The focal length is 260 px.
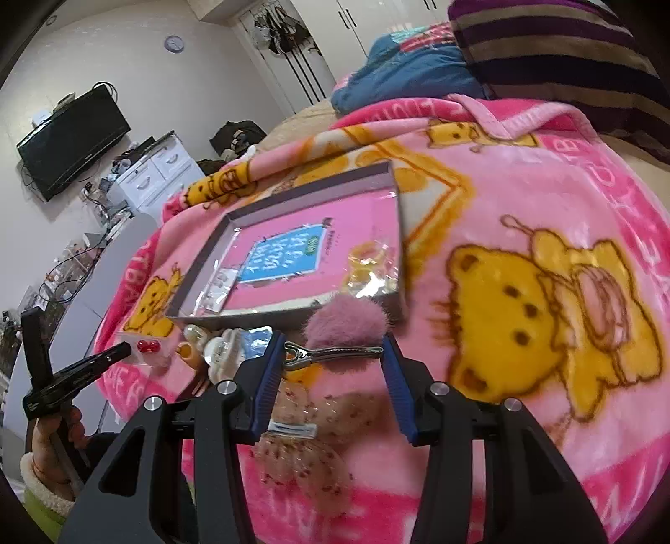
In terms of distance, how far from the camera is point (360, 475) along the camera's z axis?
0.433 feet

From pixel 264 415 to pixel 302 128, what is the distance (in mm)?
1078

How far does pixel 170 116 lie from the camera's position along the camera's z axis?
4.850ft

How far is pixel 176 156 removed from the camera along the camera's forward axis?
128.8 cm

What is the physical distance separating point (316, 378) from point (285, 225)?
0.251m

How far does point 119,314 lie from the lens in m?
0.440

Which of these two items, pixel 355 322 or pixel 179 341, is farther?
pixel 179 341

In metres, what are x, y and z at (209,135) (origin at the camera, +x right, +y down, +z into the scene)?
(-1.136, -1.287, 1.886)

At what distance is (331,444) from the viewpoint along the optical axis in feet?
0.466

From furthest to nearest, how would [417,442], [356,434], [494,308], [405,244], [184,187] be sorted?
1. [184,187]
2. [405,244]
3. [494,308]
4. [356,434]
5. [417,442]

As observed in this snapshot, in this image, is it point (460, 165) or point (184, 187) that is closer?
point (460, 165)

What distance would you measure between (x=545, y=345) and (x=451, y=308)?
0.280 feet

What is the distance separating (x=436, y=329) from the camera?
0.187 meters

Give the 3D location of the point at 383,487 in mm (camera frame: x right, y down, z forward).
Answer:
(32, 136, 121)

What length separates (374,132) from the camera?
0.439m

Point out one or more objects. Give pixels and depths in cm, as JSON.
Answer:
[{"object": "bow clip", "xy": [302, 451], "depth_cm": 13.4}, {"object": "pink fluffy hair clip", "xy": [345, 324], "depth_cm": 11.4}]

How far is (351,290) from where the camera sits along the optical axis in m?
0.227

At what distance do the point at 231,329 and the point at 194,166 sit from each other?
162.9 cm
